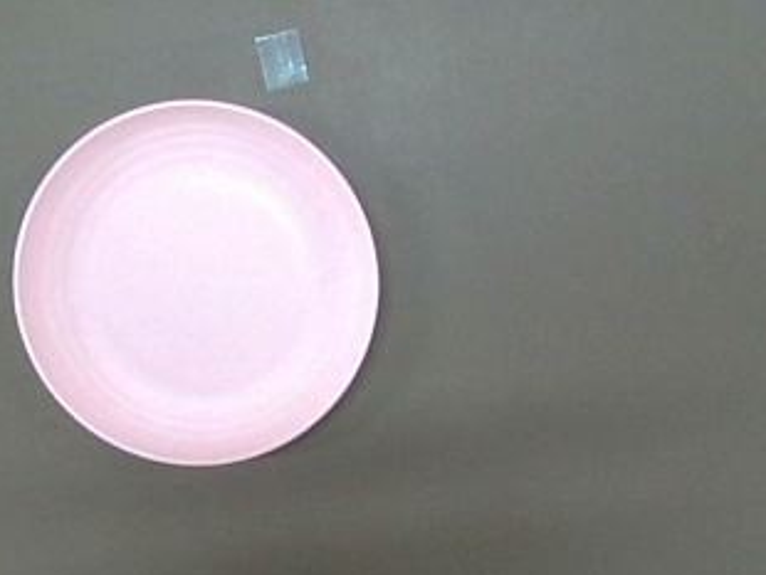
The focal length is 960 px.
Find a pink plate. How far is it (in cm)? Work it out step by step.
Position in the image: (196, 277)
Edges: (196, 102), (196, 465)
Size in the image = 465 - 102 = 363 px
Physical size ≈ 19.6 cm
Depth = focal length * physical size / size in the image = 960 * 19.6 / 363 = 51.8 cm
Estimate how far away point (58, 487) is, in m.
0.552
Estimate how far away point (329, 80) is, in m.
0.528
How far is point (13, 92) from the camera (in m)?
0.532
